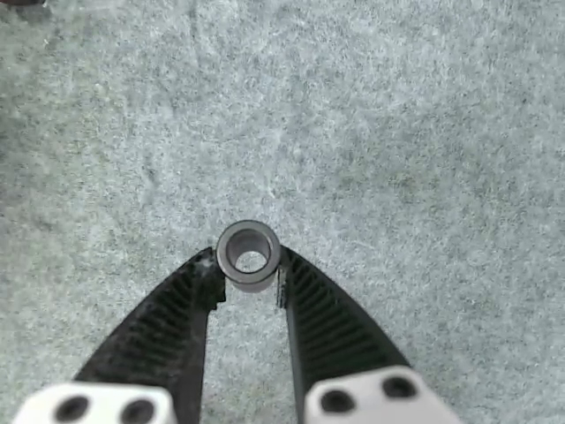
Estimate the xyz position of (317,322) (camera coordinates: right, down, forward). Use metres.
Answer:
(0.010, 0.029, 0.100)

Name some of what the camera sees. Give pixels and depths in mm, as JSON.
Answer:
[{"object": "grey metal tube", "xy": [249, 237], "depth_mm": 124}]

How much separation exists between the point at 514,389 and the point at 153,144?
24.7 centimetres

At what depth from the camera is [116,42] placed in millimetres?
180

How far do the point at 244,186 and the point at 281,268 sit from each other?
0.081 m

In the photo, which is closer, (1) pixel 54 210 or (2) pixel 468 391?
(1) pixel 54 210

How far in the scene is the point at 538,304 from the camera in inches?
9.02

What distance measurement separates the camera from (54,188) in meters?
0.188

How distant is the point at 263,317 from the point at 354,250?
6.0cm

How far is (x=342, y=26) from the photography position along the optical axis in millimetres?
192

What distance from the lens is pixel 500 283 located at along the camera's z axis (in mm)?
224

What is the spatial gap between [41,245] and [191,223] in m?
0.071

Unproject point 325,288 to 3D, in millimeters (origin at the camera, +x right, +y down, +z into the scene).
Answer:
(13, 23, 113)

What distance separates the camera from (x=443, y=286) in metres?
0.221

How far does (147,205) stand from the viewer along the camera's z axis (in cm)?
19.5

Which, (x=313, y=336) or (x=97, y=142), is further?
(x=97, y=142)

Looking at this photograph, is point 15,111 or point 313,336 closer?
point 313,336

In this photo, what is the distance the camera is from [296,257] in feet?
0.419
